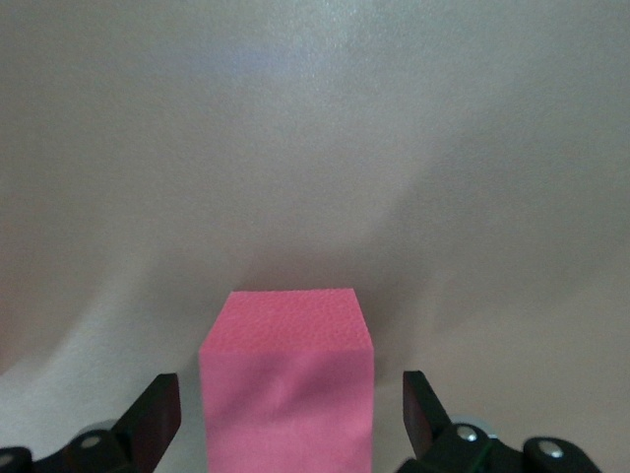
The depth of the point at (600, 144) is 173 mm.
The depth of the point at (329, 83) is 167 mm.
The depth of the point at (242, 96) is 168 mm.
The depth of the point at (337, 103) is 169 mm.
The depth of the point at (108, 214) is 178 mm.
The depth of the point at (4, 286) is 185 mm.
